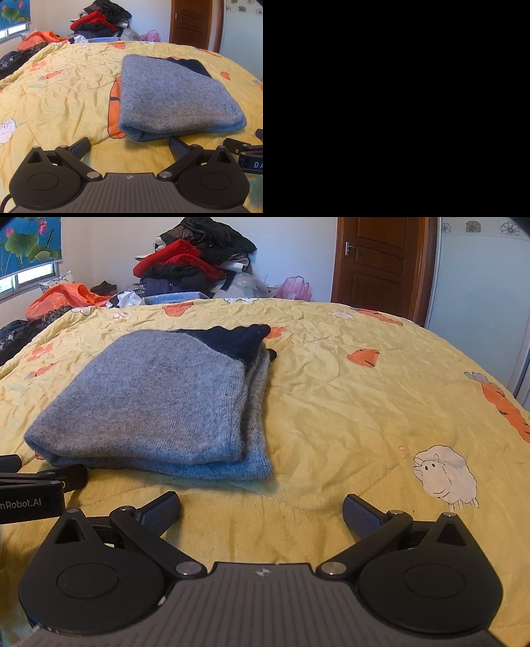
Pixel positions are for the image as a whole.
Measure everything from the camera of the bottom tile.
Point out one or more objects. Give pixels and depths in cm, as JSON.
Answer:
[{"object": "quilt", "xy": [381, 415], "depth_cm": 21.8}]

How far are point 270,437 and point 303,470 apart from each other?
41mm

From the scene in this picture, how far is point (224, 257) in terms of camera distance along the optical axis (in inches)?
58.79

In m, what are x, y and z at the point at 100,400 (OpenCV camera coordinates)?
(-0.146, -0.034, 0.187)

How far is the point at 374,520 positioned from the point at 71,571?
112mm

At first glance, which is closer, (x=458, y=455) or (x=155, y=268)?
(x=458, y=455)

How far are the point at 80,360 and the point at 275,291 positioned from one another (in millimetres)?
1974

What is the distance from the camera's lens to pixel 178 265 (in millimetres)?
1331

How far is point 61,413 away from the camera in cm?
16.6

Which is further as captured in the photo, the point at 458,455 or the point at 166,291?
the point at 166,291

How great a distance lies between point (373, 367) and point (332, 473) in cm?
21.6

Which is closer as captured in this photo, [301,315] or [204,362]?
[204,362]

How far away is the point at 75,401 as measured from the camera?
0.586 feet

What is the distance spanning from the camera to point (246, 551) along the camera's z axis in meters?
0.12

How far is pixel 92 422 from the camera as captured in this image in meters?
0.17

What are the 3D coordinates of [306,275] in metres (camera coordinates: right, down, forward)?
(0.424, -1.553, 1.959)

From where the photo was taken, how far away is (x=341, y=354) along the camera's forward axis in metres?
0.33

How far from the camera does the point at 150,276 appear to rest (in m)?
1.40
